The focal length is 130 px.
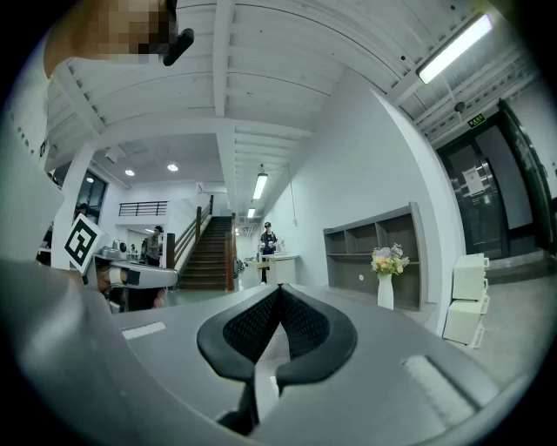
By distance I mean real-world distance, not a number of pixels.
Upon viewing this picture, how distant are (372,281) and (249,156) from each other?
2624mm

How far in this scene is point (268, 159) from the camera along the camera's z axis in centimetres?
250.0

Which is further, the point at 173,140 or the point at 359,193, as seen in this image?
the point at 173,140

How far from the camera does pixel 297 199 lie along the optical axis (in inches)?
87.32

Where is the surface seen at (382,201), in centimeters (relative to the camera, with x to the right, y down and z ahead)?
(74.5, -13.8, 81.2)

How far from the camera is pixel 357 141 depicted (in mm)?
971

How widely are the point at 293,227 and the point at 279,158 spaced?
139.9 cm

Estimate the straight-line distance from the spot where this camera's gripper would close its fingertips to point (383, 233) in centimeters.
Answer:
95.3

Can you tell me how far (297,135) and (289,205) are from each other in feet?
4.125

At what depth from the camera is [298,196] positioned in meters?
2.161

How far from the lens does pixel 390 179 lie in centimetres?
73.7

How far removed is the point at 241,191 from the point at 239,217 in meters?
1.486

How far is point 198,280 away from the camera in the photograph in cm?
274.3

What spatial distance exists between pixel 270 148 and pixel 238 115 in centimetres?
87.8

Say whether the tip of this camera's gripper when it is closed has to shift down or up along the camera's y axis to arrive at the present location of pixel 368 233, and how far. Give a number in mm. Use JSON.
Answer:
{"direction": "down", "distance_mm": 47}

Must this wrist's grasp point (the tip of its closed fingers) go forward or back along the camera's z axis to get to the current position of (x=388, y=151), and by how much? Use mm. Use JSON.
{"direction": "forward", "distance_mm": 606}

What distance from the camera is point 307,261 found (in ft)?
6.206

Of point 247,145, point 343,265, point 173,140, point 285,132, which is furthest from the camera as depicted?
point 173,140

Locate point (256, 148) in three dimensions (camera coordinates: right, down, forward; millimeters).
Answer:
(-428, -1282, 2146)

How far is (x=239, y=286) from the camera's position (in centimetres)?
289.1

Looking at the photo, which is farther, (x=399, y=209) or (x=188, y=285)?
(x=188, y=285)

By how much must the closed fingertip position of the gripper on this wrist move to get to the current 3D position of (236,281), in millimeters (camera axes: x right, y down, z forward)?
(-1184, 1605, 3156)

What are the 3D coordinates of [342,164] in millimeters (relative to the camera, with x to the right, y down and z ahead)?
(622, -565, 1186)

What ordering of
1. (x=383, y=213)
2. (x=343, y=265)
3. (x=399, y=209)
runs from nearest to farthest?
(x=399, y=209) → (x=383, y=213) → (x=343, y=265)

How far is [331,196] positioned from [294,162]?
1.258m

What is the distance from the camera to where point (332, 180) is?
134.7 cm

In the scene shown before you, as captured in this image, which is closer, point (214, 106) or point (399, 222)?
point (399, 222)
